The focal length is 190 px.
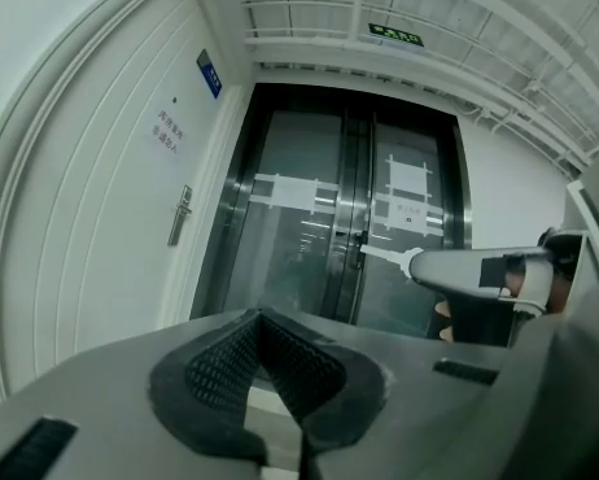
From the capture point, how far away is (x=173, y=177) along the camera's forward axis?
0.757 m

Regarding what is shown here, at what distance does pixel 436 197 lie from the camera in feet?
4.673

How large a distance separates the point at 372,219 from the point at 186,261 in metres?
1.181

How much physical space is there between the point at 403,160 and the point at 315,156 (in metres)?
0.713

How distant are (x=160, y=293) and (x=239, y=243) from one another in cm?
64.4

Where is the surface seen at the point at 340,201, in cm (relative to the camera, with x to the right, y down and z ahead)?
(29.1, -26.4, 137.2)

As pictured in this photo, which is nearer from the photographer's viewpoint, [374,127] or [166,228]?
[166,228]

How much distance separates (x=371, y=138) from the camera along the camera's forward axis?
4.613 ft

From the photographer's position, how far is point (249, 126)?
1348 mm

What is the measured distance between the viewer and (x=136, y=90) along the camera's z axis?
406 mm

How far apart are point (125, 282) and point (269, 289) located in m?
0.896

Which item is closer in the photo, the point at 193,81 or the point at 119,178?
the point at 119,178

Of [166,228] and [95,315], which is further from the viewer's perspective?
[166,228]

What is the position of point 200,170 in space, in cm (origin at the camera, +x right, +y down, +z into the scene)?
(-55.8, -39.4, 96.8)

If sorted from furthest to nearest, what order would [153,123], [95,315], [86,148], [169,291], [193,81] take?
1. [169,291]
2. [193,81]
3. [153,123]
4. [95,315]
5. [86,148]

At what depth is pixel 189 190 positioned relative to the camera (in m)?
0.919

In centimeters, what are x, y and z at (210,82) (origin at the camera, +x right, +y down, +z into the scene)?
(-46.3, -88.3, 80.4)

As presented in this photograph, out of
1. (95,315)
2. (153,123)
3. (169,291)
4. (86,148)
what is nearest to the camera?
(86,148)

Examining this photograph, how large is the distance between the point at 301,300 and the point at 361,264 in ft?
1.517

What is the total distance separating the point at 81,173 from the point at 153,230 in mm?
419

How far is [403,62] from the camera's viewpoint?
106.6 cm

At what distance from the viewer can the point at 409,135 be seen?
4.832ft

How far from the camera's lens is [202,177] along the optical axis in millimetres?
979
